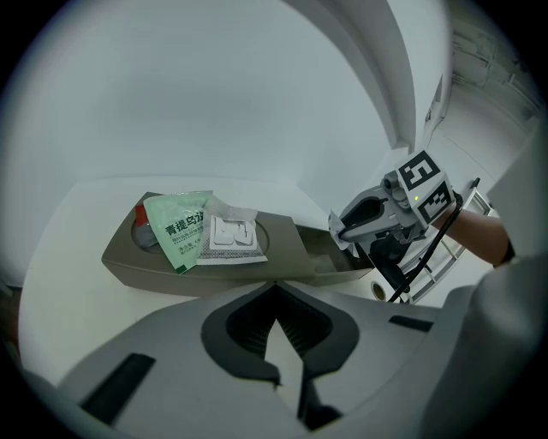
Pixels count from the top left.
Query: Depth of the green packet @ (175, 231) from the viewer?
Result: Estimated at 4.7 in.
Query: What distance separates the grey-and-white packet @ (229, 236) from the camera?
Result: Looks like 5.2 in.
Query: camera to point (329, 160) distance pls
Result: I'd estimate 23.0 in.
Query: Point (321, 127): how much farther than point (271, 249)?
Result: Roughly 10.2 in farther from the camera.
